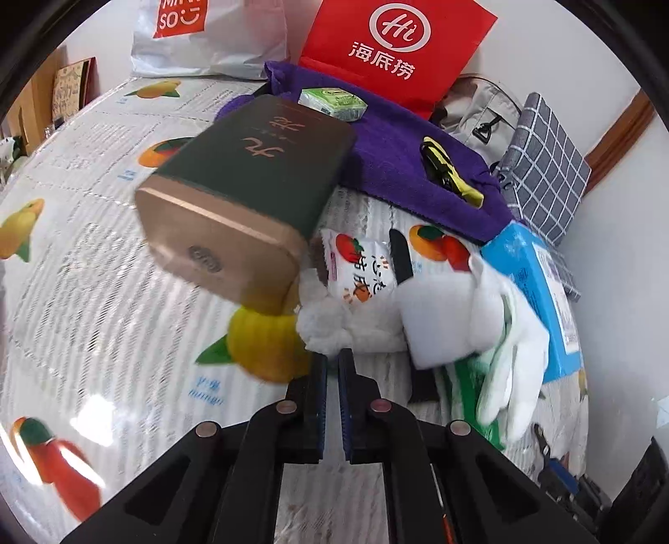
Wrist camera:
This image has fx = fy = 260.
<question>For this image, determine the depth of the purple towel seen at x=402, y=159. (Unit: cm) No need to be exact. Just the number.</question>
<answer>27</answer>
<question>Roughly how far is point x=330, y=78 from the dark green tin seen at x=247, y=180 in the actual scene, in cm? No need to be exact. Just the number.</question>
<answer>31</answer>
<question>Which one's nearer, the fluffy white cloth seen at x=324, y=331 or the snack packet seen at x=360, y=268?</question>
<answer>fluffy white cloth</answer>
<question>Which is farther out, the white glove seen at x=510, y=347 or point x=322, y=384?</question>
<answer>white glove seen at x=510, y=347</answer>
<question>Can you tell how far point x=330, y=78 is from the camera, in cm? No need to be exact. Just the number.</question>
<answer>27</answer>
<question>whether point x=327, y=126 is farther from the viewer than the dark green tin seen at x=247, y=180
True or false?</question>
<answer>True</answer>
